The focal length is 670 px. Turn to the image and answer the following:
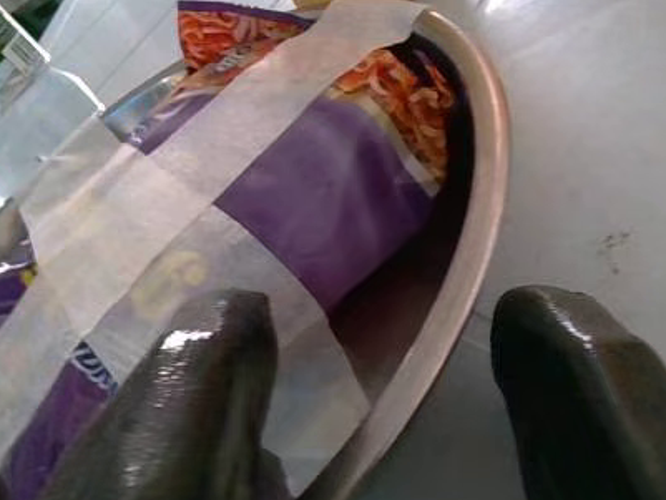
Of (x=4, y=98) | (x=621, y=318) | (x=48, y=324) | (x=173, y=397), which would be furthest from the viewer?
(x=4, y=98)

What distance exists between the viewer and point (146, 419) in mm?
64

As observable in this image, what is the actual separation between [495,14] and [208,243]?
111 mm

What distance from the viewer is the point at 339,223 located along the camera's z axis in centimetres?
12.0

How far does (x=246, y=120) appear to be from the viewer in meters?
0.136

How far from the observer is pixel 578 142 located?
0.137m

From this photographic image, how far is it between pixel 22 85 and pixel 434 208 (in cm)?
16.9

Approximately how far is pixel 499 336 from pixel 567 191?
0.146ft

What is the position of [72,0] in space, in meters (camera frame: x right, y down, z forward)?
(-0.212, -0.202, 0.551)

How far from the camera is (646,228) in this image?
0.381 feet

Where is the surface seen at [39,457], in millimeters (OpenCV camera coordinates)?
(-53, 37, 120)

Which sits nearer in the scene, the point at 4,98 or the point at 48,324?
the point at 48,324

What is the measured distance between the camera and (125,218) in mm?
137

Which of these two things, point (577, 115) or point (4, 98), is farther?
point (4, 98)

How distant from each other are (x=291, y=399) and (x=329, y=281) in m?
0.023

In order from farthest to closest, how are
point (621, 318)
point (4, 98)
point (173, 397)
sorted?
point (4, 98)
point (621, 318)
point (173, 397)

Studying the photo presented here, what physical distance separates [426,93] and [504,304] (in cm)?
5.2

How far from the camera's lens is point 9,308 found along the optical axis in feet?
0.496

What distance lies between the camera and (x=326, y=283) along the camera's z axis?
0.119 m

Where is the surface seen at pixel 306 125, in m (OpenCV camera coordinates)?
(-0.005, -0.023, 0.128)

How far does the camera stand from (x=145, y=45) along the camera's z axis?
36.4cm

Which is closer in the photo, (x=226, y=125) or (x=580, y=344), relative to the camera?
(x=580, y=344)

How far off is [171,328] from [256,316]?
0.50 inches
